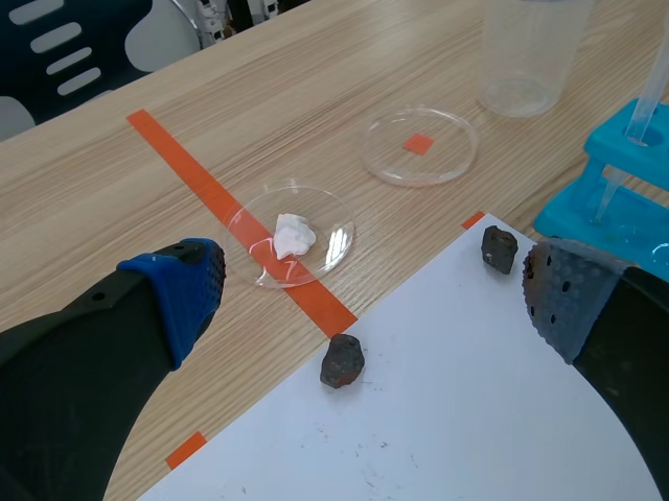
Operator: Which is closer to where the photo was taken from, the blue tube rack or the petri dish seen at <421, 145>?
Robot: the blue tube rack
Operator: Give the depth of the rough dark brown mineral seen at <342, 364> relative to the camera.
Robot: 201 millimeters
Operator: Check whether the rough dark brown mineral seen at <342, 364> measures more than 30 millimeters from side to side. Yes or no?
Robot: no
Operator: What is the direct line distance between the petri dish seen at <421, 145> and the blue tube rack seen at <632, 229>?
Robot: 154 millimeters
